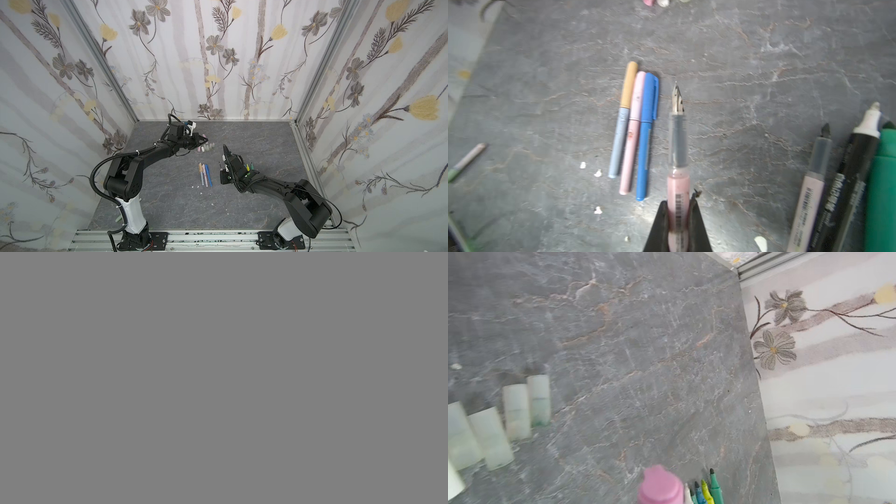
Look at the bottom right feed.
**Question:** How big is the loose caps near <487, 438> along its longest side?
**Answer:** 35 mm.

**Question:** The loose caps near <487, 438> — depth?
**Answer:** 158 mm.

